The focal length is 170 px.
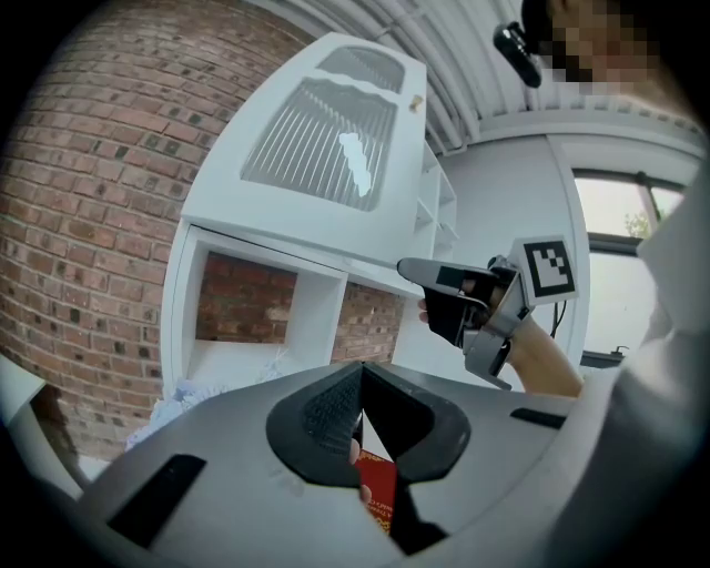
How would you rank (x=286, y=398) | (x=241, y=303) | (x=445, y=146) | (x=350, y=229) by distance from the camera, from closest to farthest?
(x=286, y=398), (x=350, y=229), (x=241, y=303), (x=445, y=146)

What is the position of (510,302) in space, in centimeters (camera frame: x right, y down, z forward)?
(13.5, 1.8, 11.8)

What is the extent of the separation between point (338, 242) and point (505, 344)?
8.31 inches

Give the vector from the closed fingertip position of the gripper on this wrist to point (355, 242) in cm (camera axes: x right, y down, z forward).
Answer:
(-1.1, -9.9, 8.3)

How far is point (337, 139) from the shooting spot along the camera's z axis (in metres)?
0.200

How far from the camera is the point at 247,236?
21.0 centimetres

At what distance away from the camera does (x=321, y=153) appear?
202 millimetres

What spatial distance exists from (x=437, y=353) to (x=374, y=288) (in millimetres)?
506

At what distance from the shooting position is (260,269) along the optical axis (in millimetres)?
489

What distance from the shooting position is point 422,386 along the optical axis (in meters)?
0.074

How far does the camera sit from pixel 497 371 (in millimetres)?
130

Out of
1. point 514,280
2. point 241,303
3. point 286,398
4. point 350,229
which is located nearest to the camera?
point 286,398

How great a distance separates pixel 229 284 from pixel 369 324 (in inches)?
26.69

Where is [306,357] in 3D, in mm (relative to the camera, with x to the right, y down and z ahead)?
(-127, 187, 380)

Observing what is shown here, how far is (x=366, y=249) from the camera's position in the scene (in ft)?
0.644

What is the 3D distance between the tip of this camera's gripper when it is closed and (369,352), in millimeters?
877

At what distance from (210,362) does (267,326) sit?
9.70 inches

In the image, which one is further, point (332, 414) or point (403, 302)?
point (403, 302)

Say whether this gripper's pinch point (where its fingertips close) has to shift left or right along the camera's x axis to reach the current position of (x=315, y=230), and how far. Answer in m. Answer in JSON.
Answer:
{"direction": "left", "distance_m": 0.056}

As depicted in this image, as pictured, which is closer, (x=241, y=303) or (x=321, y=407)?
(x=321, y=407)

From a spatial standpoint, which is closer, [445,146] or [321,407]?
[321,407]

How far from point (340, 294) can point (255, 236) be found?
192mm

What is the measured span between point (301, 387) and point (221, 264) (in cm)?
51.0

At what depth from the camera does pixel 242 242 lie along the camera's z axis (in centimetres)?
20.6

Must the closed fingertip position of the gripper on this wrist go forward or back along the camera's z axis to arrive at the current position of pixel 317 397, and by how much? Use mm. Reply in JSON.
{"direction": "back", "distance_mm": 44}

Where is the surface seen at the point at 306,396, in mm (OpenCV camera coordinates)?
(-23, 51, 64)

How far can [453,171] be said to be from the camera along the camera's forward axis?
3.814 feet
